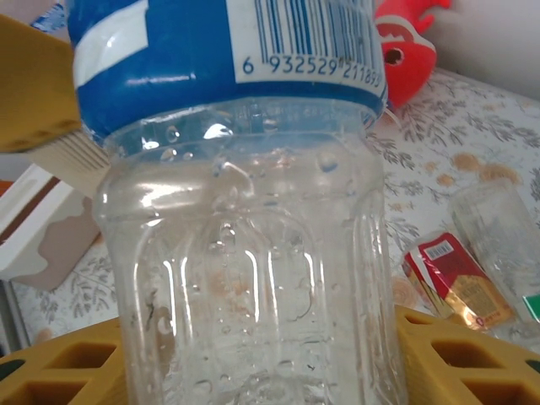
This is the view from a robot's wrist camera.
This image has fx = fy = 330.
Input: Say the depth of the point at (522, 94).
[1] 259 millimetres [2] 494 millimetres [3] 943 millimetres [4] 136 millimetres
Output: [2] 494 millimetres
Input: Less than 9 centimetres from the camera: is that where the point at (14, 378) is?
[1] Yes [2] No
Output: [1] Yes
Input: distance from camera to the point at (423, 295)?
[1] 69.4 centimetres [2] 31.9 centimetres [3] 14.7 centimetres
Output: [2] 31.9 centimetres
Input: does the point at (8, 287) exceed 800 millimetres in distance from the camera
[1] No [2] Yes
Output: [1] No
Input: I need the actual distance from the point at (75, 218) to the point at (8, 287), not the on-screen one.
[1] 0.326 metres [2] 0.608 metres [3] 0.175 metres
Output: [3] 0.175 metres
